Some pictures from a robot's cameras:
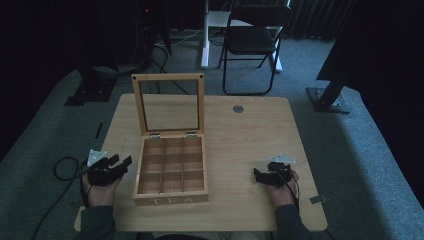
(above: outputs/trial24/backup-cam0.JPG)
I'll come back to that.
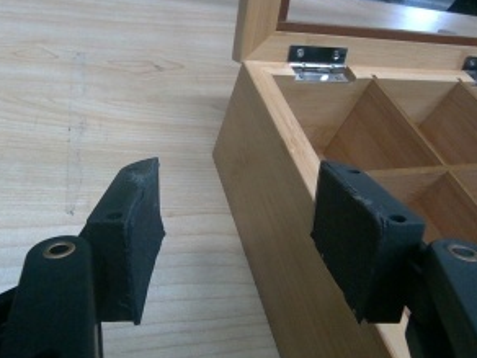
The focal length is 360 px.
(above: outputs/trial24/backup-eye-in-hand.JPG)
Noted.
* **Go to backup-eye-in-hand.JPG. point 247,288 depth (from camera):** 18.7 centimeters
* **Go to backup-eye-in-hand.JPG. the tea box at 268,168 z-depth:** 16.8 centimeters
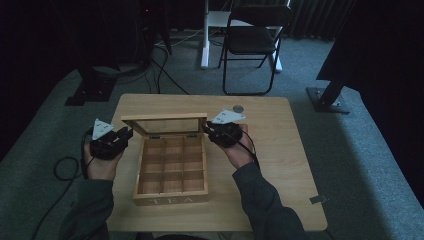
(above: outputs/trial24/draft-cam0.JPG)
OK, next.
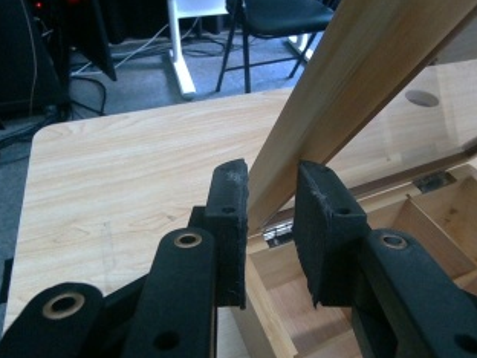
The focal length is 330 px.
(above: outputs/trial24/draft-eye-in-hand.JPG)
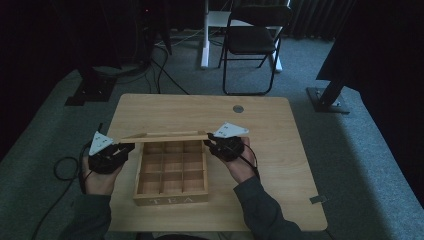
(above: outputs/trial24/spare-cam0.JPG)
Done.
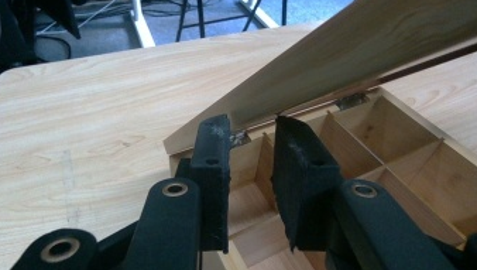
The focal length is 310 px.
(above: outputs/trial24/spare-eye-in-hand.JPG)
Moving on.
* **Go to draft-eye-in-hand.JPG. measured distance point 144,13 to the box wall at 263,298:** 207.2 centimeters
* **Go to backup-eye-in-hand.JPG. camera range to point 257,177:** 17.9 centimeters
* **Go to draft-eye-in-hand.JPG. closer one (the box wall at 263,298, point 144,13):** the box wall at 263,298
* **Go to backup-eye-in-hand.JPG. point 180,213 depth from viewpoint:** 20.4 centimeters
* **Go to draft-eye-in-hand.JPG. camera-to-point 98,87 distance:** 165.5 centimeters
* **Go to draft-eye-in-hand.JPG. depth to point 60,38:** 154.5 centimeters
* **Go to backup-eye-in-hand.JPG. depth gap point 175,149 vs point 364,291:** 15.3 centimeters
